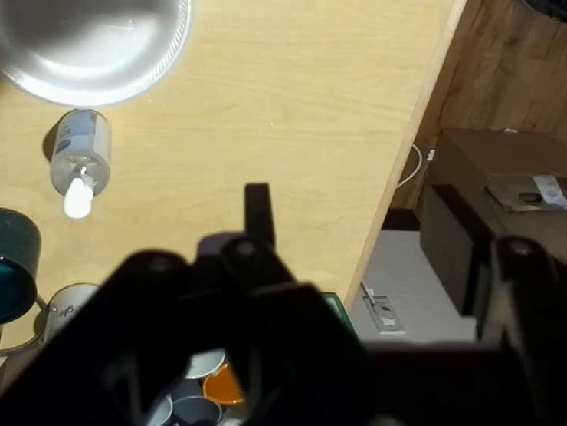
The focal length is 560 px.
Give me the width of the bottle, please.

The width of the bottle is 0.055 m.

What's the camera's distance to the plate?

The depth of the plate is 0.564 m.

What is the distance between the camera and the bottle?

Measured from the camera, the bottle is 0.559 m away.

